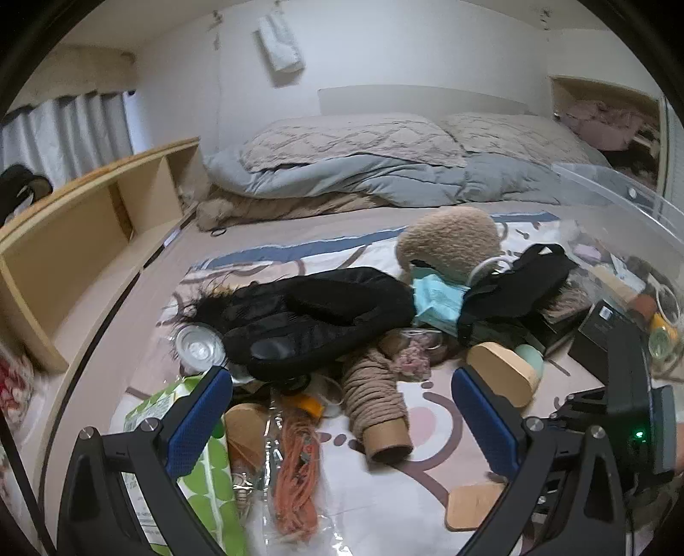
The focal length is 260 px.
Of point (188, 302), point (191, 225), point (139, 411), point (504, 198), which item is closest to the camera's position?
point (139, 411)

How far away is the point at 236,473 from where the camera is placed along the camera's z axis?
0.16 metres

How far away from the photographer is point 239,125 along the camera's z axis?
0.92 m

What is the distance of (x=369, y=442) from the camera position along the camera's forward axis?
190 mm

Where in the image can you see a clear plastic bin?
(620, 201)

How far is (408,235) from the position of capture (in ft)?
1.06

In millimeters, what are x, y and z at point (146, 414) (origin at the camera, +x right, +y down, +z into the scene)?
(-156, 98, 153)

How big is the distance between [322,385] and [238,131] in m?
1.14

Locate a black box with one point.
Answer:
[603, 325]

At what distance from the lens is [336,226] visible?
25.15 inches

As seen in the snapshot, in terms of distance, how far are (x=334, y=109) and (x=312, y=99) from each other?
0.351 feet

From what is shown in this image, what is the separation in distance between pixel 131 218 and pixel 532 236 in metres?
1.27

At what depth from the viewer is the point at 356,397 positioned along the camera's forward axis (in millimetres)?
222

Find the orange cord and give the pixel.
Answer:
(295, 471)

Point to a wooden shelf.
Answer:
(86, 240)

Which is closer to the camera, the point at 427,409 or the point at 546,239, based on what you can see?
the point at 427,409

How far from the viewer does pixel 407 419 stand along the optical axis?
0.21m

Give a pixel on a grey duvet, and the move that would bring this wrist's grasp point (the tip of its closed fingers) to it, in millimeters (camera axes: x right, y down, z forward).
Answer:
[364,171], offset (68, -368, 537)

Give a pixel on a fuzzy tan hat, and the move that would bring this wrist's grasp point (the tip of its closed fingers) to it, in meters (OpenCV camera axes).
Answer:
(449,244), offset (0.136, -0.094, 0.170)

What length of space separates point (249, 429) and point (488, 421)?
18.4 centimetres

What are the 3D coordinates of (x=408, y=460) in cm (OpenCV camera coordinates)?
(6.3, 15.1, 19.6)

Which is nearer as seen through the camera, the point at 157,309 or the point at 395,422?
the point at 395,422

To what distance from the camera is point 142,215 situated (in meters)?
0.76
